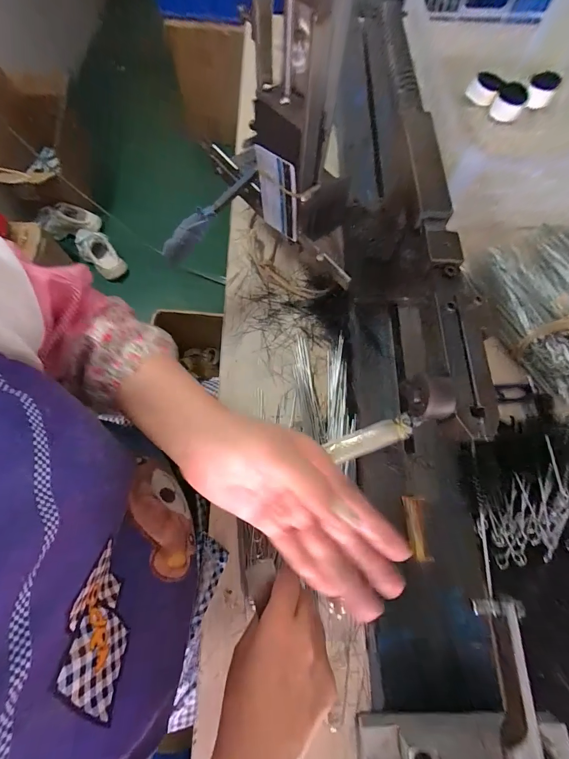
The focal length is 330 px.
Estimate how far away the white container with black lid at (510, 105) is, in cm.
54.2
